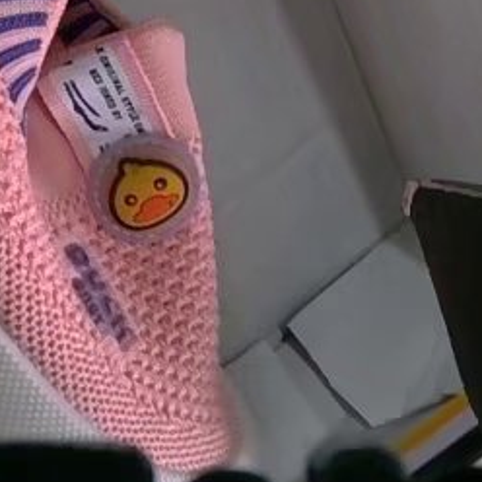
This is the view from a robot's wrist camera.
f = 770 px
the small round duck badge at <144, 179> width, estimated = 21 millimetres
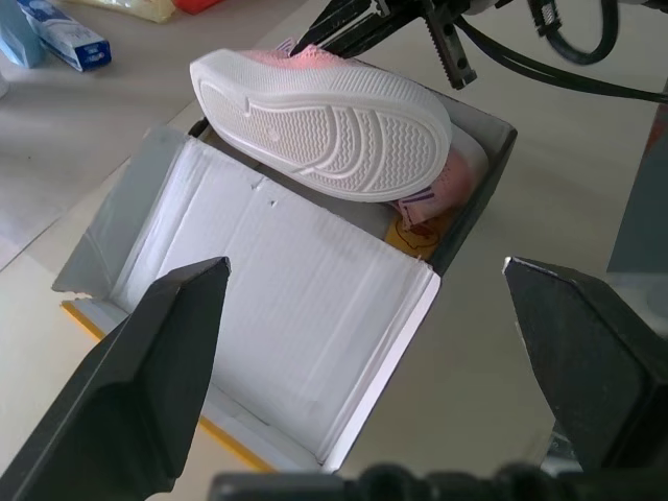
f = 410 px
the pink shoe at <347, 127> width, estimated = 67 millimetres
